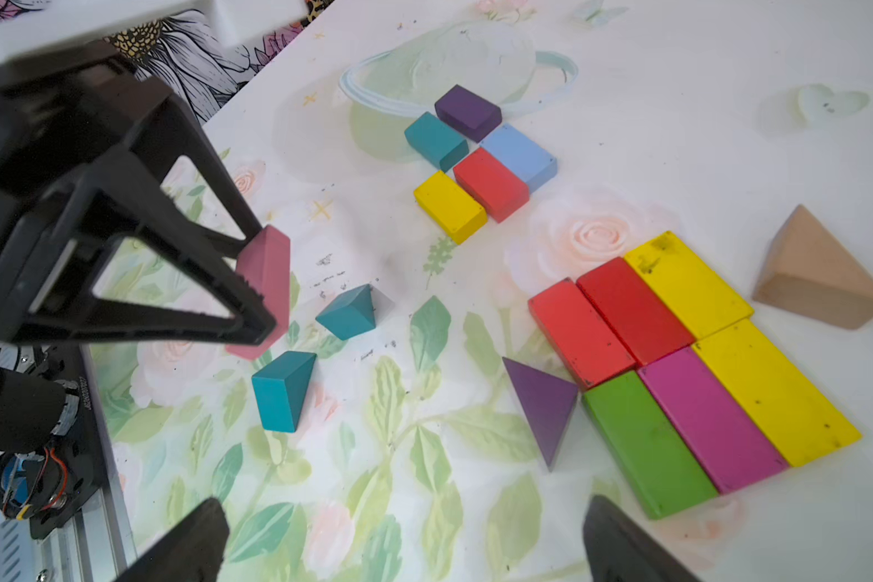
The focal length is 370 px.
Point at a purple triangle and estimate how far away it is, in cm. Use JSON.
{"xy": [543, 407], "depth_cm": 19.0}
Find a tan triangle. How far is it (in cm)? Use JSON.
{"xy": [814, 280], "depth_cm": 17.4}
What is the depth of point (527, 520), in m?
0.197
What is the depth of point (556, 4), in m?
0.366
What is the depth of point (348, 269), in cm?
31.6
